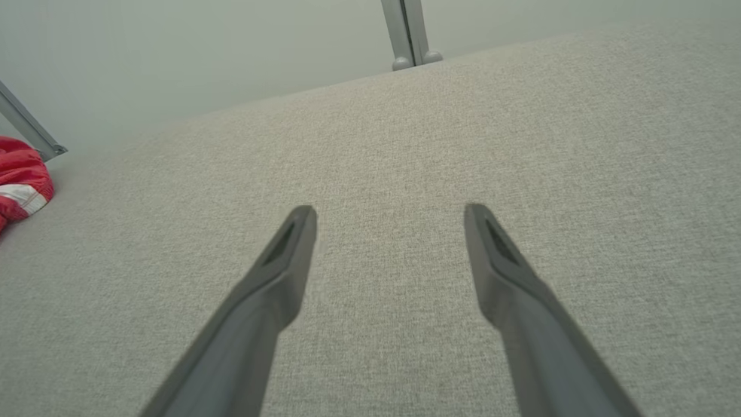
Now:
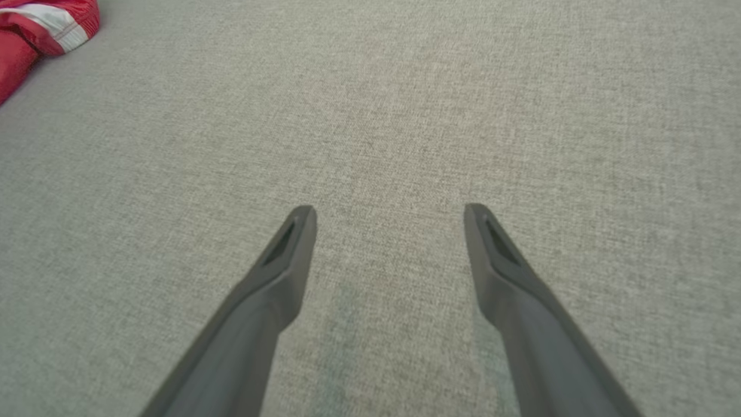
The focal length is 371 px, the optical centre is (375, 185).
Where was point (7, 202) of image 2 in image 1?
[9, 318]
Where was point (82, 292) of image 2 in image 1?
[83, 344]
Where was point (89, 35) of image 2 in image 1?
[48, 199]
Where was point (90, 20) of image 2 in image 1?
[47, 189]
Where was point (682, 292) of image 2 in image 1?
[393, 232]
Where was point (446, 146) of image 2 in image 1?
[291, 203]
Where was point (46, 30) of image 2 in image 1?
[15, 201]
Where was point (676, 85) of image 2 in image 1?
[400, 146]
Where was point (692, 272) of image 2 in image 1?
[397, 223]
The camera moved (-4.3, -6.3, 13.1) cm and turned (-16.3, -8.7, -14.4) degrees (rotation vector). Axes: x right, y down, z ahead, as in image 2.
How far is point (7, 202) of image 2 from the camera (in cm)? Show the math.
In image 1: (9, 318)
Lens distortion: too large to triangulate
Estimated depth ≈ 20.8 cm
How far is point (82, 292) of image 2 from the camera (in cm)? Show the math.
In image 1: (83, 344)
Lens distortion: too large to triangulate
Estimated depth ≈ 16.0 cm
